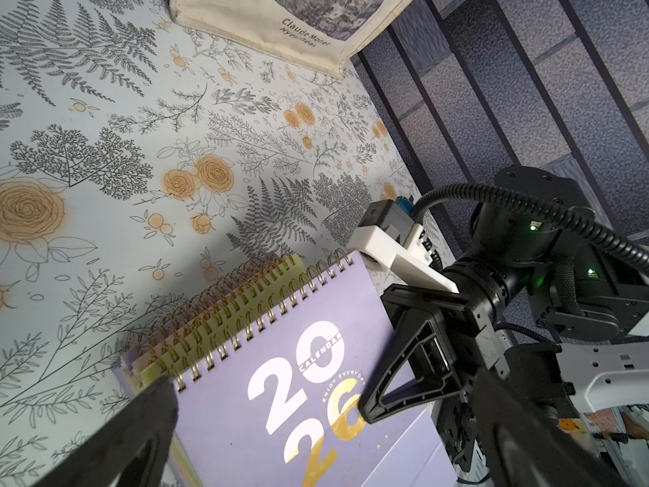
The camera sees the yellow-green calendar near <213, 315> at a depth of 215 millimeters.
In the left-right direction, the yellow-green calendar near <213, 315> is displaced from the claw by 77 millimeters to the left.
